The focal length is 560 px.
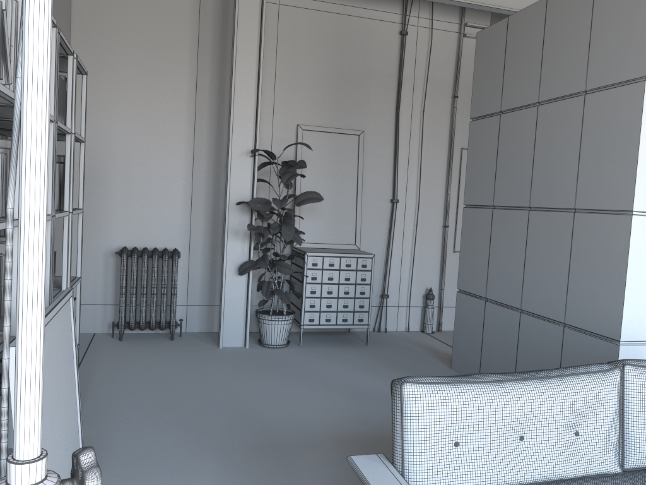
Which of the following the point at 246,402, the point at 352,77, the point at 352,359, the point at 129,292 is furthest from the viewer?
the point at 352,77

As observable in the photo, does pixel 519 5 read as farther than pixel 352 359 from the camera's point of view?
Yes

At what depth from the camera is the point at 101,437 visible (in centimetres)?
353

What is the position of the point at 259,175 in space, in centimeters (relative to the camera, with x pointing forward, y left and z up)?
(643, 73, 77)

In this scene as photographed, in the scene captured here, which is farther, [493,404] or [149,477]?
[149,477]

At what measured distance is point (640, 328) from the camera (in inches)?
140

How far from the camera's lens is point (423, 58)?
6866mm

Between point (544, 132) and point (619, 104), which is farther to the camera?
point (544, 132)

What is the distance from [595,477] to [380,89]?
5.28m

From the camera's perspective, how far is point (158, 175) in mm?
6128

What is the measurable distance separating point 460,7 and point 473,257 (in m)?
3.53

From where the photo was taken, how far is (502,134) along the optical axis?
483 centimetres

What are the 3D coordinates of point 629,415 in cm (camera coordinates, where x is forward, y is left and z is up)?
(237, -130, -73)

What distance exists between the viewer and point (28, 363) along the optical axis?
1.45 feet

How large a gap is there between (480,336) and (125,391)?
120 inches

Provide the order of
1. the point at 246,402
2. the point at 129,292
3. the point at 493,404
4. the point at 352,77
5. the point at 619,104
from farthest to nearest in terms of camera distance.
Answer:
the point at 352,77 → the point at 129,292 → the point at 246,402 → the point at 619,104 → the point at 493,404

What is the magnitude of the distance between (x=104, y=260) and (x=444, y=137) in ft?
14.1

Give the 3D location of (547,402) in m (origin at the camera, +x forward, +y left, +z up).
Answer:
(2.19, -0.88, -0.63)

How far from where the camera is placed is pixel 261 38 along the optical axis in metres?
5.63

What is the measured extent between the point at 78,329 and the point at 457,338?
344 centimetres

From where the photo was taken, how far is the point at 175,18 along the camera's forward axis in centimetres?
604

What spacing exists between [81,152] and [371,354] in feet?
11.8

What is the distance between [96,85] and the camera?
19.3 feet
